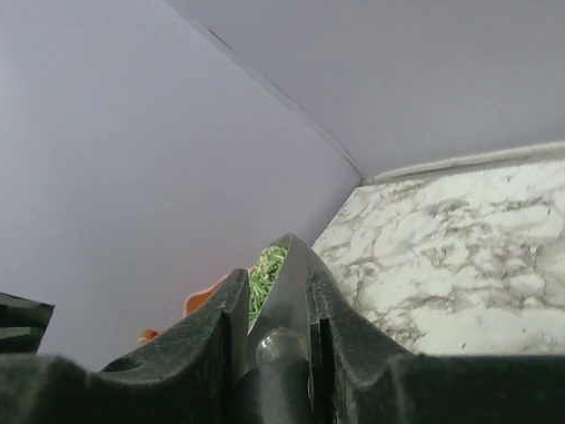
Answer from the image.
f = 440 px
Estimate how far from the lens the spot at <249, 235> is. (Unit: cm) That's 101.9 centimetres.
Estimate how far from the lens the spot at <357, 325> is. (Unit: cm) That's 9.3 centimetres.
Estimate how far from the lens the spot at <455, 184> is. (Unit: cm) That's 71.9 centimetres.
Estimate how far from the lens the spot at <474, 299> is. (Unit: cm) That's 50.4 centimetres.
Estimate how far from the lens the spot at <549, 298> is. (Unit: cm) That's 42.4 centimetres.
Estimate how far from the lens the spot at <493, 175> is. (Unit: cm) That's 65.2 centimetres.
